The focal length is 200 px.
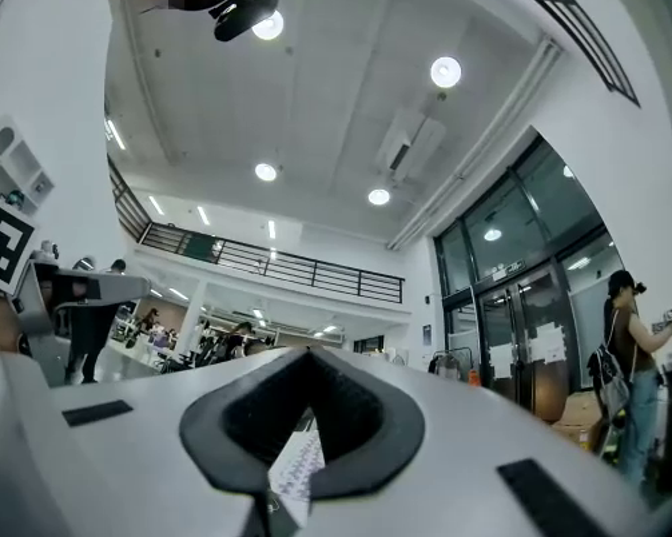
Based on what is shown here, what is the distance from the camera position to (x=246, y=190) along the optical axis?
245.10 inches

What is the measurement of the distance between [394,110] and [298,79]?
8.116 ft

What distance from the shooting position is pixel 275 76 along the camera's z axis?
339.8 centimetres

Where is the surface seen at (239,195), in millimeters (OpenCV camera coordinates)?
(-3250, -2481, 6175)

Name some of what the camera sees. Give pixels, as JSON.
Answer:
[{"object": "towel", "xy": [295, 462]}]

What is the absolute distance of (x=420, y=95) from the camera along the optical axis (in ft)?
12.686

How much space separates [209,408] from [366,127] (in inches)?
238.97

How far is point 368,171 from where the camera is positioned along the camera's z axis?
5.928m

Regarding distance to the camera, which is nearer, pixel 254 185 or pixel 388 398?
pixel 388 398

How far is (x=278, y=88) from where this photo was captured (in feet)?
12.037

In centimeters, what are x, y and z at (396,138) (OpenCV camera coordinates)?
(175.0, -352.3, 495.2)

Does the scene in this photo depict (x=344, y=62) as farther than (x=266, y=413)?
Yes

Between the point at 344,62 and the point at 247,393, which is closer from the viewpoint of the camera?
the point at 247,393

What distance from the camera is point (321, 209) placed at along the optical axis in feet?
23.192

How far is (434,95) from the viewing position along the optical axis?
3820mm

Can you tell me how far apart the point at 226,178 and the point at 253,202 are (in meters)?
1.334

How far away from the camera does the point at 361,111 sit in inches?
170.76

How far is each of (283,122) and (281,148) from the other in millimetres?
852
